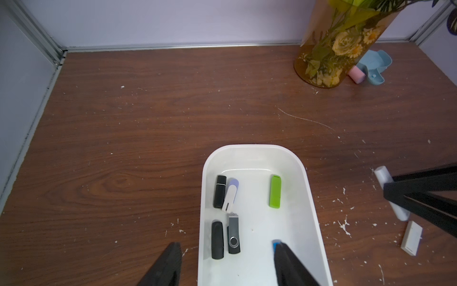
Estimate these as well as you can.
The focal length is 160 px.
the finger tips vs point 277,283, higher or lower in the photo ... Higher
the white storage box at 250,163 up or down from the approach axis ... Down
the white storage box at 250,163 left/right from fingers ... Right: 43 millimeters
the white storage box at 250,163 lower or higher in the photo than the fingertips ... Higher
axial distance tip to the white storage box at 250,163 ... 212 millimeters
